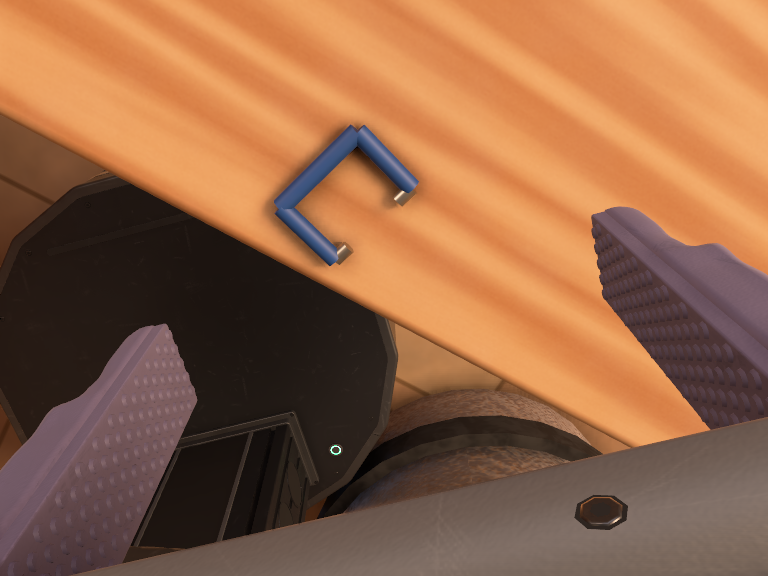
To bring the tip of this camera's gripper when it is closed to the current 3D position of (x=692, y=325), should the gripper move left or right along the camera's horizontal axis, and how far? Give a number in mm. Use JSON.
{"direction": "right", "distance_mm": 52}

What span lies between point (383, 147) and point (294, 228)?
0.062 meters

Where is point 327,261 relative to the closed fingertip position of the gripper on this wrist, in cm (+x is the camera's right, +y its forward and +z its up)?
(-3.0, 19.3, 2.0)

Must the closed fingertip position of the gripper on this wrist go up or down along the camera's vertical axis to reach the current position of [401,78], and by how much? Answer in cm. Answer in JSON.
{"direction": "up", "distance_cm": 11.0}

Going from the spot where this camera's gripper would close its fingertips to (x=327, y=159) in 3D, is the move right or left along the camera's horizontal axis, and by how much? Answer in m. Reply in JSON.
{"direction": "left", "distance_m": 0.029}

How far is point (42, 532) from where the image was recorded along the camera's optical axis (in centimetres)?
11.4

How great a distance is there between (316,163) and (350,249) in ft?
0.161

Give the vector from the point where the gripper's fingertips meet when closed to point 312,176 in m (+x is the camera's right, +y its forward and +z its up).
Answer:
(-0.036, 0.176, 0.062)

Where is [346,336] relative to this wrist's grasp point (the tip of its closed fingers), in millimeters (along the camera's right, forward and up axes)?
(-53, 823, -63)

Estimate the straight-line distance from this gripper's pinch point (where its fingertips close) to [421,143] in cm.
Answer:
19.8

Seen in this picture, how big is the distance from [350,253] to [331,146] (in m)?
0.057

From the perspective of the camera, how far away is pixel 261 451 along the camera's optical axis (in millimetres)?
985

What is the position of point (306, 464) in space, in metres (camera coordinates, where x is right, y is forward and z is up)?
(-0.116, 1.071, -0.265)

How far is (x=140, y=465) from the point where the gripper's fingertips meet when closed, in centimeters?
7.0

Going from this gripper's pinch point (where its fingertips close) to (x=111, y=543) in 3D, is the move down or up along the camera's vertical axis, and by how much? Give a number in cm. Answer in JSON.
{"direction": "down", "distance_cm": 4.2}

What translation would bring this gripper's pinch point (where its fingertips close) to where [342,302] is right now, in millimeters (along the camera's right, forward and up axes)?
(-58, 805, -14)

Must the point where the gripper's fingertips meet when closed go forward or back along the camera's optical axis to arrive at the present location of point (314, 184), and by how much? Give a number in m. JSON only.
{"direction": "forward", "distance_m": 0.179}

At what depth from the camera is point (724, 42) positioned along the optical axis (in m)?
0.349

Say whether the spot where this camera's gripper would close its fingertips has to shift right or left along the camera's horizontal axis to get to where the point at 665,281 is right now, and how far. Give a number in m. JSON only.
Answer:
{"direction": "right", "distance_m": 0.052}

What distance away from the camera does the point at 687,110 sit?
0.361 m
